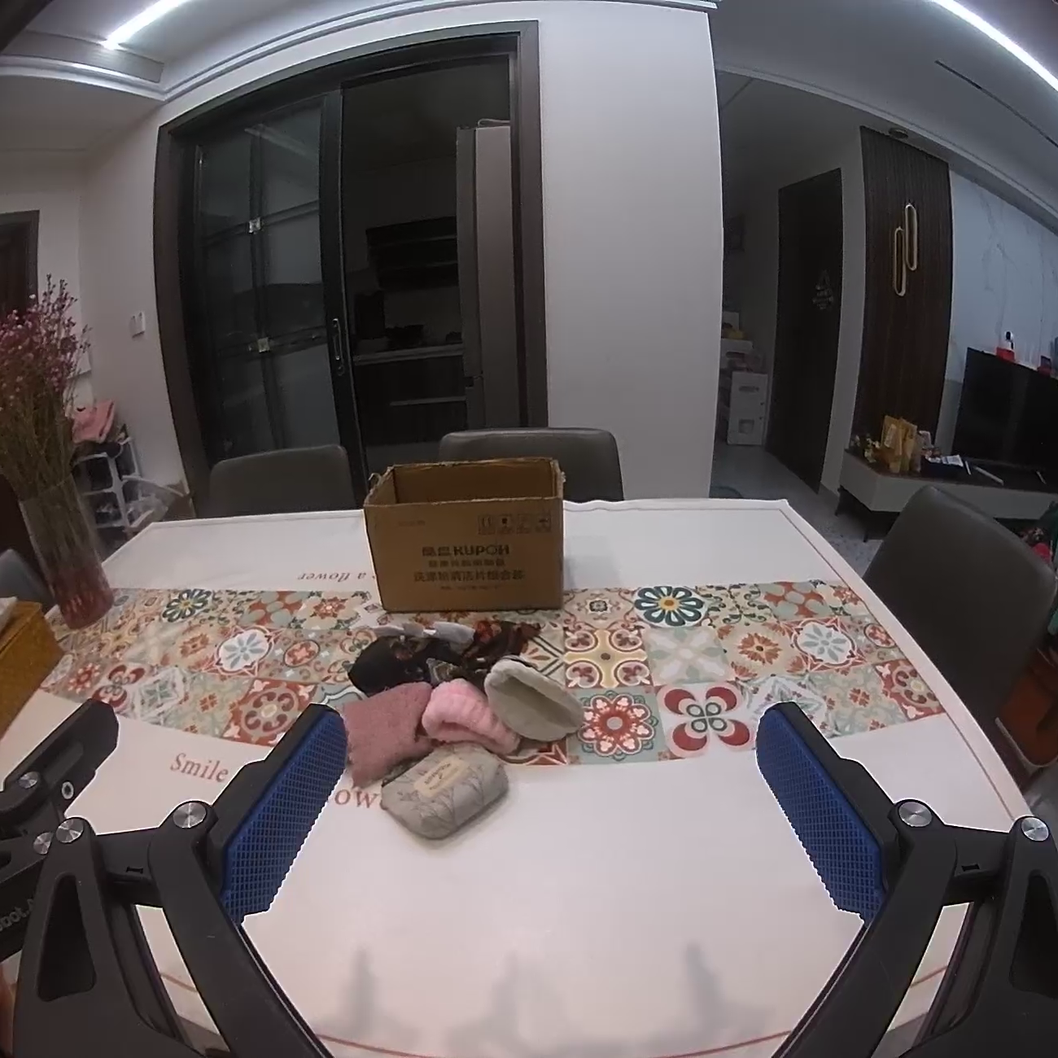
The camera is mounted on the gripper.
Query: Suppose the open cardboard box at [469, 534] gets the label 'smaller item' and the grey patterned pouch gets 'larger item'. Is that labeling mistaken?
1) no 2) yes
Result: 2) yes
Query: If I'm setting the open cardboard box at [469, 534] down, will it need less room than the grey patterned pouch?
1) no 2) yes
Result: 1) no
